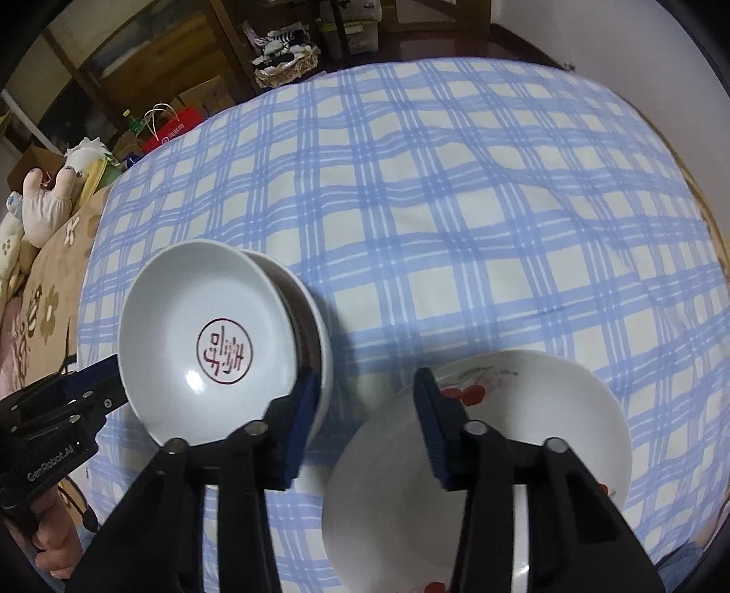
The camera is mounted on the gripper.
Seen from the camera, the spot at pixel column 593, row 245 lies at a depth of 14.9 cm.
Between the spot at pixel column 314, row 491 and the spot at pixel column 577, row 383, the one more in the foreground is the spot at pixel column 577, row 383.
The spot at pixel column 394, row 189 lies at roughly 20.1 cm from the camera.
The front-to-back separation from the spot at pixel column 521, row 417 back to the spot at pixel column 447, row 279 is 3.6 cm.
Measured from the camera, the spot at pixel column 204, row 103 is 70.5 cm away.
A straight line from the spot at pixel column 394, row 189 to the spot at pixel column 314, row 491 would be 22.0 cm long.
